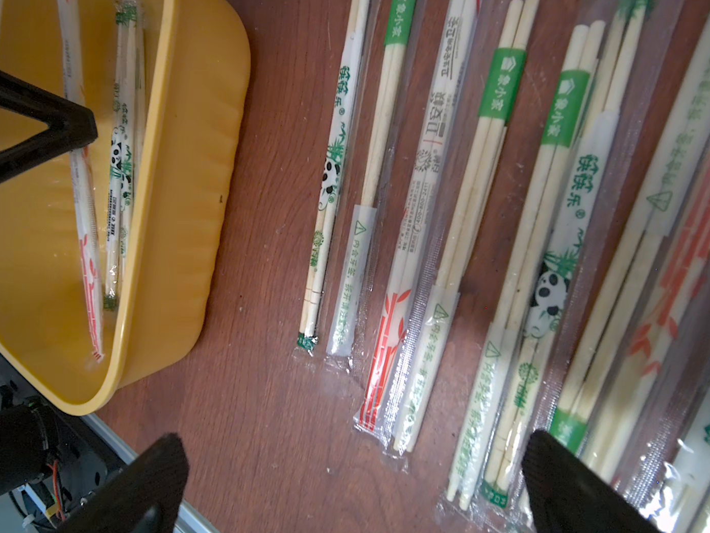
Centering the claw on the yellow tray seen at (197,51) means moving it 8 centimeters left and 10 centimeters up.
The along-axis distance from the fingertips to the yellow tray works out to 12 centimeters.
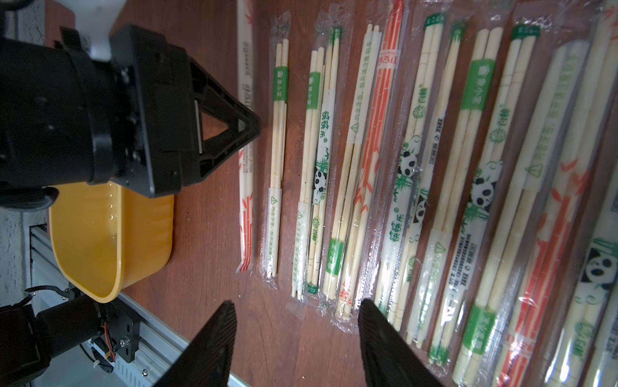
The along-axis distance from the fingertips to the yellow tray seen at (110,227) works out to 20 centimeters.
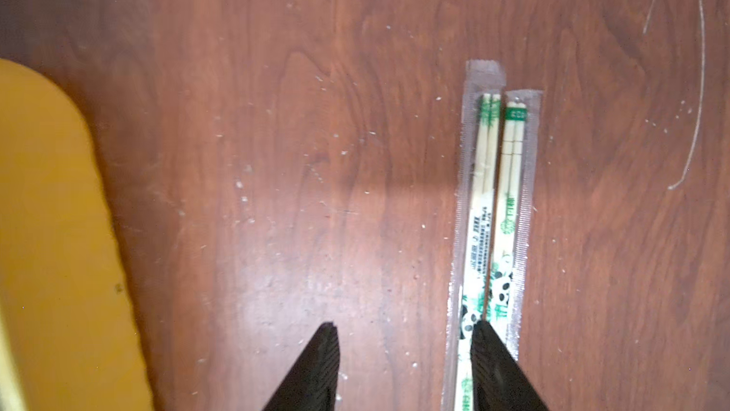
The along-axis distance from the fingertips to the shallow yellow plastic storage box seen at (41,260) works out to 3 centimeters.
